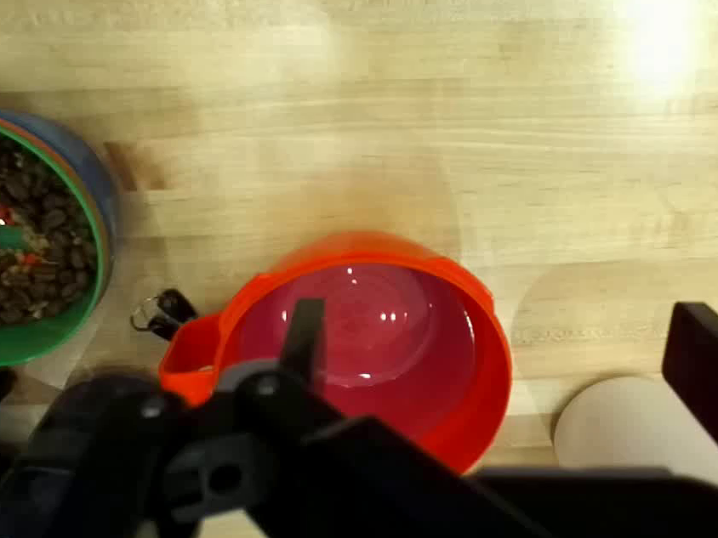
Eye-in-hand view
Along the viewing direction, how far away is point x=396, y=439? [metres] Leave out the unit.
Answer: 0.092
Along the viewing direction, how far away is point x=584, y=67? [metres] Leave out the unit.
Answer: 0.307
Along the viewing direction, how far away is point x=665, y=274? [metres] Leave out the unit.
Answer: 0.357
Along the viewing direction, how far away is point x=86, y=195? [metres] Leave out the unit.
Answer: 0.270
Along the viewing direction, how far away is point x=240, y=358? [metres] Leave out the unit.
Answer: 0.314
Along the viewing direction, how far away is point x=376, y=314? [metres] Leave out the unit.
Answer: 0.353
